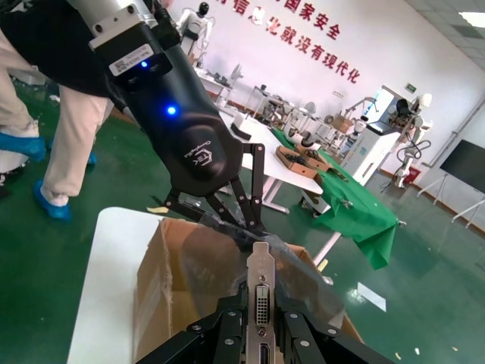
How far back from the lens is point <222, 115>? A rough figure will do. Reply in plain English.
It's about 215 centimeters away.
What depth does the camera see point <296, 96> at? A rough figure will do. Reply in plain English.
Depth: 638 centimeters.
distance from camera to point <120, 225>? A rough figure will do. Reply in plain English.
68 centimeters, roughly.
